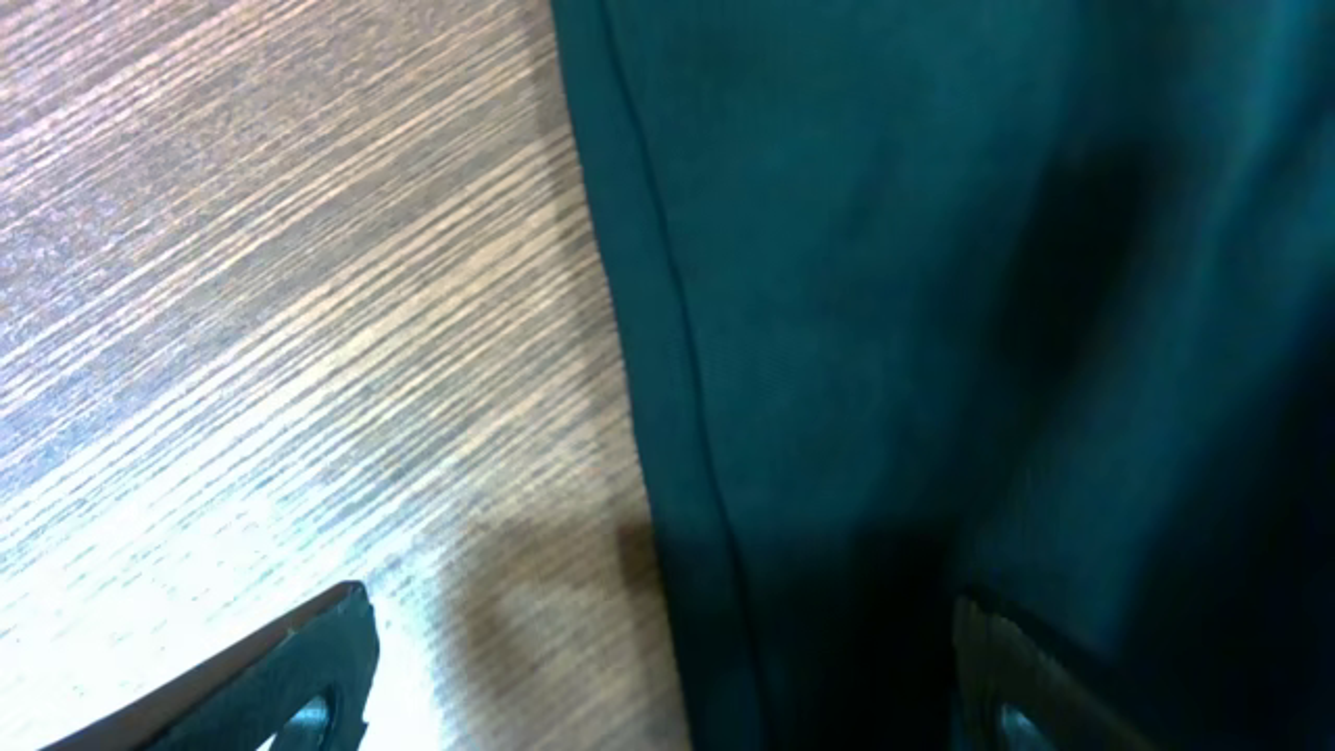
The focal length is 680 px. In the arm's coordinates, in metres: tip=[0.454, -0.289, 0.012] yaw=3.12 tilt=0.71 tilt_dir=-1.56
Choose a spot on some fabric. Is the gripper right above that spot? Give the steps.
Fabric: at (962, 207)
Spot straight below the gripper: (665, 606)
Offset right in the picture ~ 0.056 m
Offset up in the picture ~ 0.073 m
Picture right, in the arm's axes = (cos(yaw), sin(yaw)) = (cos(3.12), sin(3.12)) = (-1.000, 0.022)
Picture up, in the arm's axes = (-sin(yaw), cos(yaw)) = (-0.022, -1.000)
Move = offset right * picture right + offset up * picture up = 0.056 * (-1.000, 0.022) + 0.073 * (-0.022, -1.000) = (-0.058, -0.072) m
Goal = tip + move = (0.454, -0.289) + (-0.058, -0.072) = (0.396, -0.361) m
Distance to move = sqrt((-0.058)**2 + (-0.072)**2) = 0.092 m
Lined up (within 0.02 m)? 0.092 >= 0.02, so no
